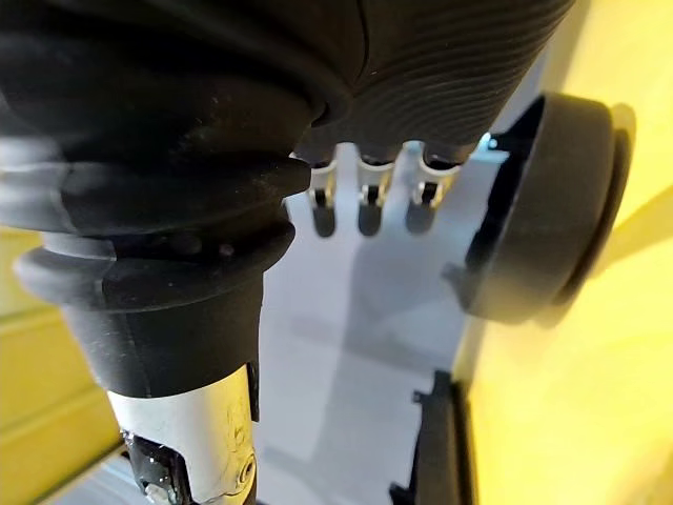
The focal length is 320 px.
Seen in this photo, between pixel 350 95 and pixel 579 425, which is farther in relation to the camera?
pixel 579 425

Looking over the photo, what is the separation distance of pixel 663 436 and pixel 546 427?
6.0 centimetres

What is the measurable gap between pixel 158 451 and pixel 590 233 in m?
0.158

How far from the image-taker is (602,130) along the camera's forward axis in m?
0.124

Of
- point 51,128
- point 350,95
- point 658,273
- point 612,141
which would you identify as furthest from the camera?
point 612,141

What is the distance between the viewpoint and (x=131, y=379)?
0.227ft

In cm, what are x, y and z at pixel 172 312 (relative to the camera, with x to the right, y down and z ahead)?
(-3.1, 0.9, 6.3)

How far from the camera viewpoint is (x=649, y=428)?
0.090m

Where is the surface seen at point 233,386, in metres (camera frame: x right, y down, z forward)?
(-0.023, 0.030, 0.079)

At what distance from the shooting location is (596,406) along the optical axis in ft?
0.366

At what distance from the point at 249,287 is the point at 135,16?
0.154 feet

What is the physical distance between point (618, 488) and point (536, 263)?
79 mm

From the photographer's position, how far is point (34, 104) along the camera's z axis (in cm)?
3.9

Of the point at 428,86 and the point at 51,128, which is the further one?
the point at 428,86

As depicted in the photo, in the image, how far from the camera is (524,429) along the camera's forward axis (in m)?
0.160

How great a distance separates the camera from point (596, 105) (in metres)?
0.131

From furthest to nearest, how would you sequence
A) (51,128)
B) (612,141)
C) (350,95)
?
(612,141)
(350,95)
(51,128)

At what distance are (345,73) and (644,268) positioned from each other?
11.1 centimetres

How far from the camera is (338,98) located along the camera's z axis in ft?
0.209

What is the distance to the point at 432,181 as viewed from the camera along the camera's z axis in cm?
12.7

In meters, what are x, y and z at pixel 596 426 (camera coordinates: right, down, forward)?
(0.093, 0.055, 0.110)

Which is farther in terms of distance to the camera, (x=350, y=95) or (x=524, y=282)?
(x=524, y=282)
